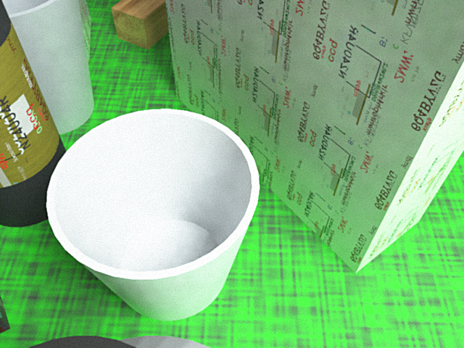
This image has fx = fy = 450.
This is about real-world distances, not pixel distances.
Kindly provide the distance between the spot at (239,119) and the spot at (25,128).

The Euclidean distance from the spot at (239,119) to the spot at (25,128) measures 12.1 cm.

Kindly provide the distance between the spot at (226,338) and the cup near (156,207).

The Euclidean distance from the spot at (226,338) to the cup near (156,207) measures 8.3 cm.

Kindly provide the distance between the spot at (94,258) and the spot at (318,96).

The Euclidean distance from the spot at (94,258) to the spot at (318,96) measures 12.9 cm.

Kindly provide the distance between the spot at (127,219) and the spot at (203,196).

The Euclidean distance from the spot at (127,219) to the spot at (203,196) measures 4.5 cm.

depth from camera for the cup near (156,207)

The cup near (156,207) is at a depth of 26.4 cm.

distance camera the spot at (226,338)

Judging by eye, the spot at (226,338) is 23.5 cm from the camera.

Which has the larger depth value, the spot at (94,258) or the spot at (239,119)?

Of the spot at (94,258) and the spot at (239,119), the one farther from the camera is the spot at (239,119).

